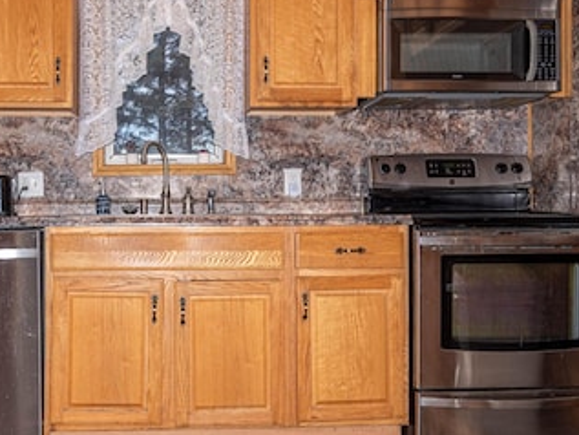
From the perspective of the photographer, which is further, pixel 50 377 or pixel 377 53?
pixel 377 53

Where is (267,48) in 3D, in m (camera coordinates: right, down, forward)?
(-0.10, -0.72, 3.15)

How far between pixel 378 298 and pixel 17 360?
53.5 inches

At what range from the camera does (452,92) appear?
3202 millimetres

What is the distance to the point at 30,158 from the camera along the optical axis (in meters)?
3.31

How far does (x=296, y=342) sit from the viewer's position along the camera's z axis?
2802 millimetres

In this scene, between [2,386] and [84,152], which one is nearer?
[2,386]

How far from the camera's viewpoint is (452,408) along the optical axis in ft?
9.25

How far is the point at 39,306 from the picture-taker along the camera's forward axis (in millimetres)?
2639

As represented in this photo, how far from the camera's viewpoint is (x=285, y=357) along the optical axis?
280 cm

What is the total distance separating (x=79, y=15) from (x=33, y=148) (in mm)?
637

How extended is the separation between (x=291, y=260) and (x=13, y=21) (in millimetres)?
1517

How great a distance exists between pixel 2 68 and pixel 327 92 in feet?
4.48

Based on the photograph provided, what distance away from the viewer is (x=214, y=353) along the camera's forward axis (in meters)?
2.77

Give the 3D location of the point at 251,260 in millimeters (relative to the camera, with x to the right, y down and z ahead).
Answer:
(-147, 162, 2790)

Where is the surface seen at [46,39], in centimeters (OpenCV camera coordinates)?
(-101, -74, 301)

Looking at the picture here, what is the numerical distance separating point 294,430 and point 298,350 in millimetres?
319

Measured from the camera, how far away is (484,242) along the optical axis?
2827 millimetres

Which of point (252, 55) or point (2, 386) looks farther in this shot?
point (252, 55)

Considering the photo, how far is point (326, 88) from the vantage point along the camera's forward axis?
3.19 metres

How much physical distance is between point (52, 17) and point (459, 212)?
1.96m
